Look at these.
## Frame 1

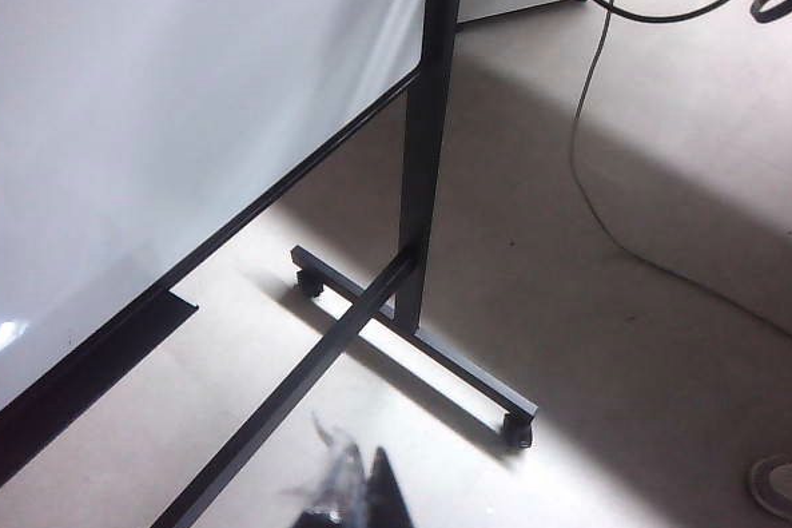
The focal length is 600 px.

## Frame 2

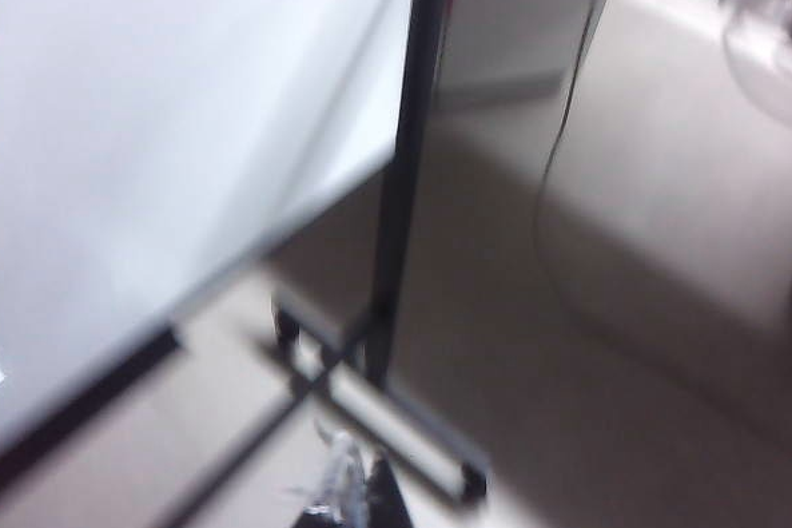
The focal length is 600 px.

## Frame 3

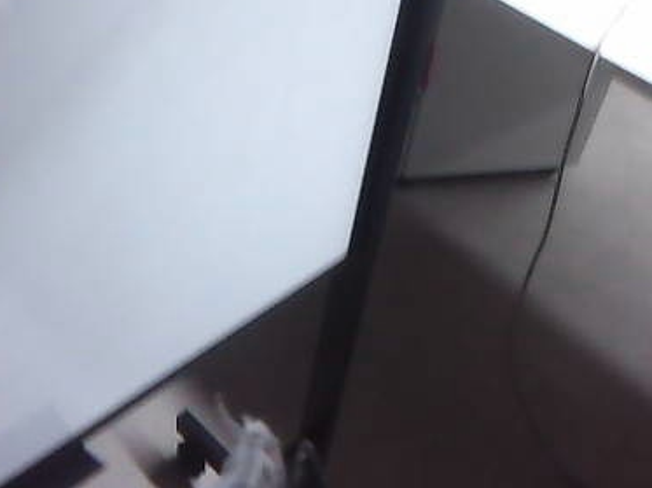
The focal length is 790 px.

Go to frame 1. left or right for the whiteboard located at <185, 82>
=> left
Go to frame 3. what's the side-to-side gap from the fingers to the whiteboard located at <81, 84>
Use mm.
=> left 149
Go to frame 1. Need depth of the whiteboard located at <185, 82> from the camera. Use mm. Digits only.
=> 348
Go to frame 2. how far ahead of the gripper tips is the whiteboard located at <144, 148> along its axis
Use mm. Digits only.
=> 307
